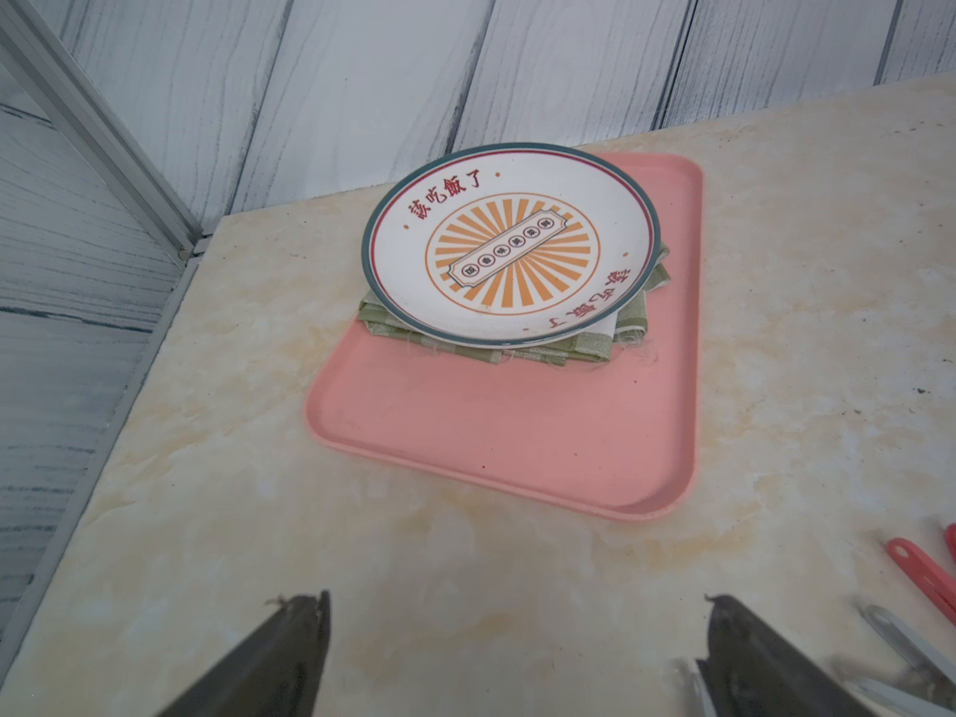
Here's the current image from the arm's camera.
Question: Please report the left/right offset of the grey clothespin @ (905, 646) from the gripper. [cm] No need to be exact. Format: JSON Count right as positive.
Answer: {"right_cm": 15}

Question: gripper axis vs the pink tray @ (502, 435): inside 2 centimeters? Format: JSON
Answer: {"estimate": false}

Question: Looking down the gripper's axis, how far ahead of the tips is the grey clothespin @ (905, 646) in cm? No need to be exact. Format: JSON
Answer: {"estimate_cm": 3}

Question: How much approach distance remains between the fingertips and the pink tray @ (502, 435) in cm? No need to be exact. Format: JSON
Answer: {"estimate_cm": 12}

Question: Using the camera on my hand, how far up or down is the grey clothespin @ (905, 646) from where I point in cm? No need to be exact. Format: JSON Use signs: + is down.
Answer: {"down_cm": 6}

